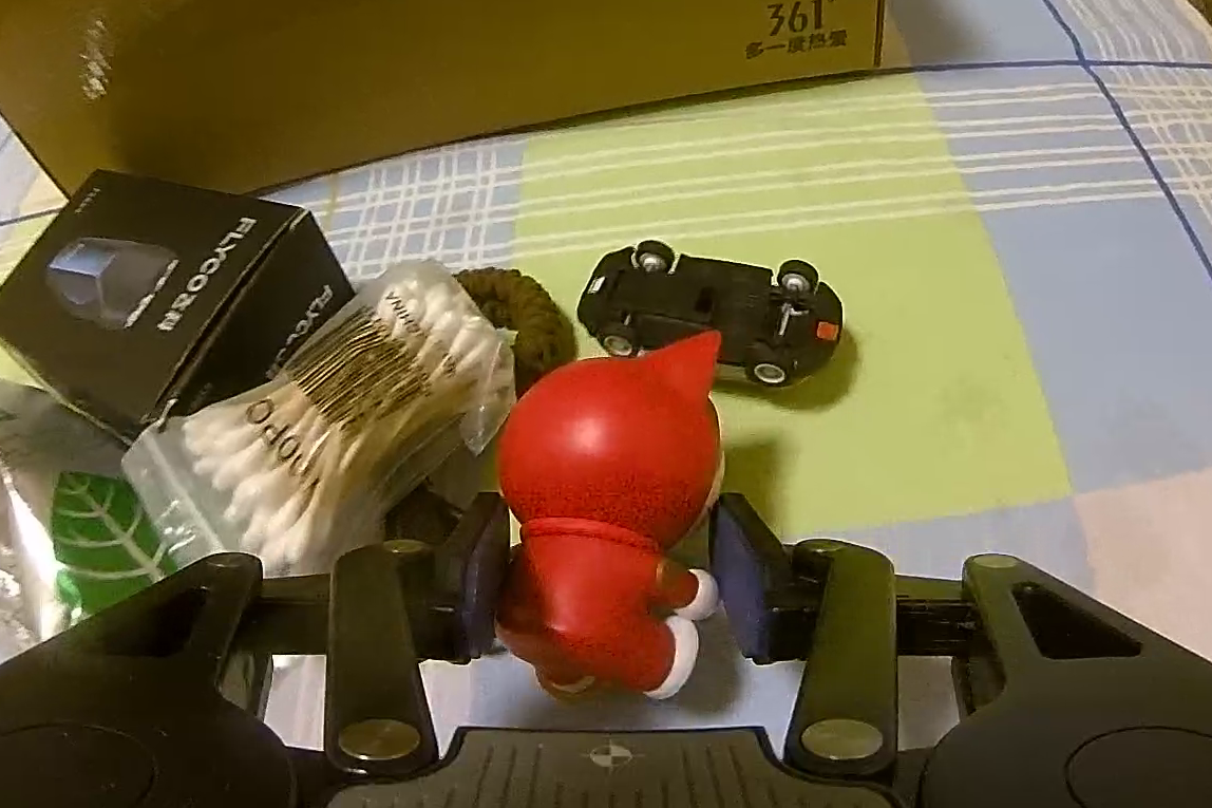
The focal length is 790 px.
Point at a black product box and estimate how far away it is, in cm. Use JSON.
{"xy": [156, 300], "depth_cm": 20.2}
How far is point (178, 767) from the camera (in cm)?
4.9
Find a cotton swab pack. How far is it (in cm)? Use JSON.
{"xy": [291, 471], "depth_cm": 15.8}
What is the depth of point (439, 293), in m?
0.186
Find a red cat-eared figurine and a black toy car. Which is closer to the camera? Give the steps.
Red cat-eared figurine: pixel (613, 448), depth: about 12.8 cm
Black toy car: pixel (643, 300), depth: about 20.1 cm
Comparison: 12.8 < 20.1
Closer: red cat-eared figurine
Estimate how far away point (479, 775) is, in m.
0.053
